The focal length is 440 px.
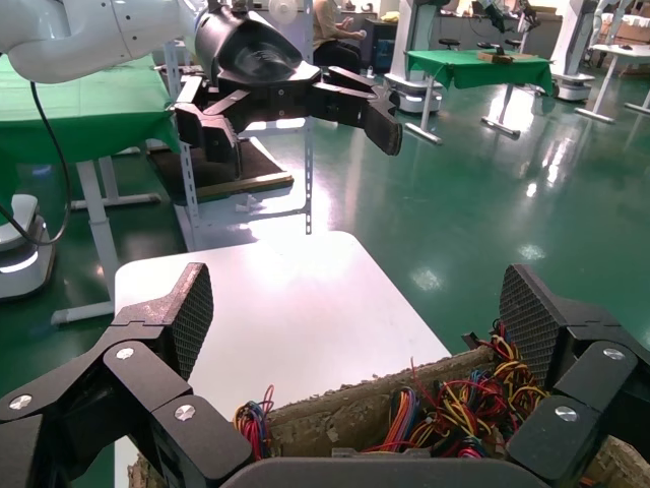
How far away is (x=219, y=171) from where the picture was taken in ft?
6.356

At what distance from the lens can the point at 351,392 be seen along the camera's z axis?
1.322 ft

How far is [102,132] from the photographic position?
129.9 cm

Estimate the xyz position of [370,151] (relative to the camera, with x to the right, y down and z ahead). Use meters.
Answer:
(0.332, -0.672, 3.257)

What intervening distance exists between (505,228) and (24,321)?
223.1 centimetres

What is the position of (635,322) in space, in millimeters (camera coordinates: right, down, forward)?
(1248, 317, 1757)

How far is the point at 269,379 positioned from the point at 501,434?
422 mm

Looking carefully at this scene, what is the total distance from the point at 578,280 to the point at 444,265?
1.972 feet

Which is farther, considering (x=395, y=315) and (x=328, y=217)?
(x=328, y=217)

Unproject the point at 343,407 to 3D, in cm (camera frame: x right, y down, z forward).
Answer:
(1.7, 14.9, 40.1)

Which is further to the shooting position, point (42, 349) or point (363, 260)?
point (42, 349)

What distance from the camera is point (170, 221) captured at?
228.4 centimetres

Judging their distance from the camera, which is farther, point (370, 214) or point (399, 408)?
point (370, 214)

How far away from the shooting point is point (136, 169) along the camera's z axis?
2.797 metres

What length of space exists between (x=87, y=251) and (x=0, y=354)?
0.625 m

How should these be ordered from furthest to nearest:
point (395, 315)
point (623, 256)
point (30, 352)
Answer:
point (623, 256) > point (30, 352) > point (395, 315)

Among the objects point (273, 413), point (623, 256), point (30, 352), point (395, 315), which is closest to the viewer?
point (273, 413)

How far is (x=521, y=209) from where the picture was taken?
253.4cm

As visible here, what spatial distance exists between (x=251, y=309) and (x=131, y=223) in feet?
5.352

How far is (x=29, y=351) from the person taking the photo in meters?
1.515

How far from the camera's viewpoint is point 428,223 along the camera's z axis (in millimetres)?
2386

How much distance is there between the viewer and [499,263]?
2073mm

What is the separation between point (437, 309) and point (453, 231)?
0.654 meters
